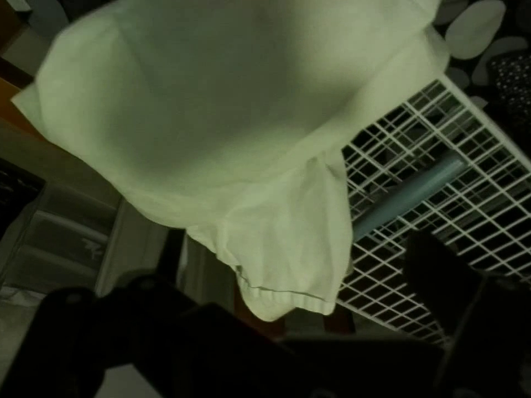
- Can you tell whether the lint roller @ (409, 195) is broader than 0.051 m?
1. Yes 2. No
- 2
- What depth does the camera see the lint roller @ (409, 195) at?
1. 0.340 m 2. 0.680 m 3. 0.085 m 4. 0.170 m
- 1
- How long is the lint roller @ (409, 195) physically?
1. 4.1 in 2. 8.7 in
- 1
